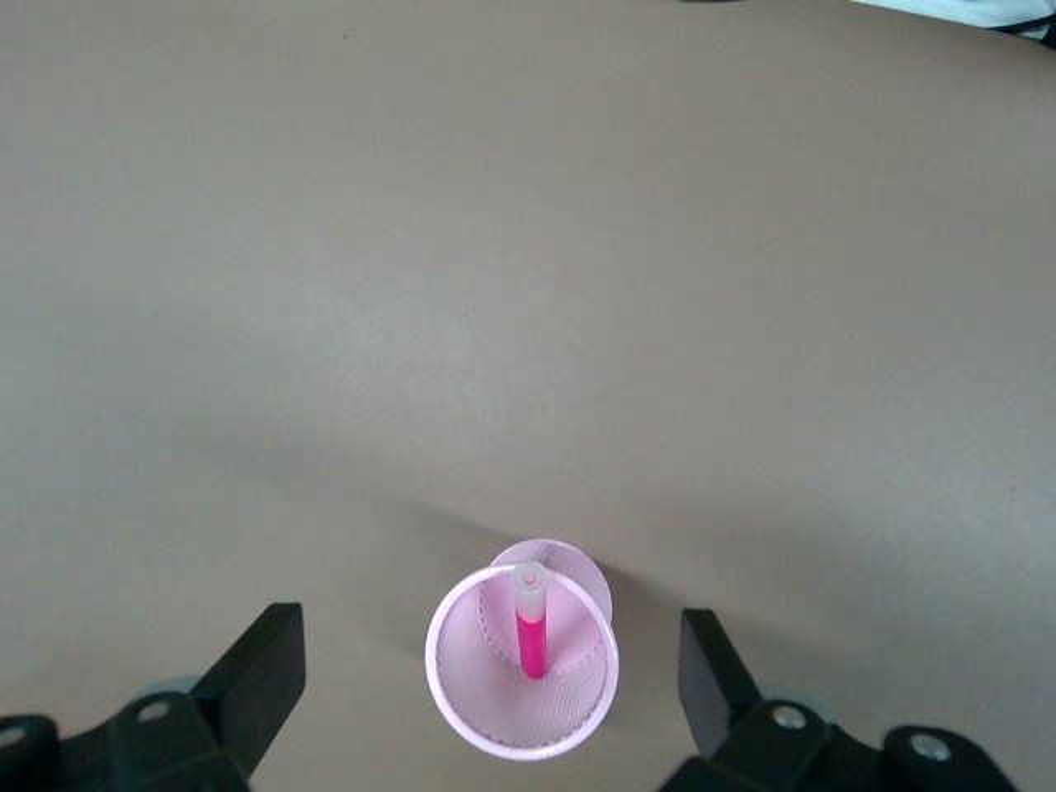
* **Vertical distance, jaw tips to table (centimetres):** 22.5
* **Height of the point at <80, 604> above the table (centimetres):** 0.0
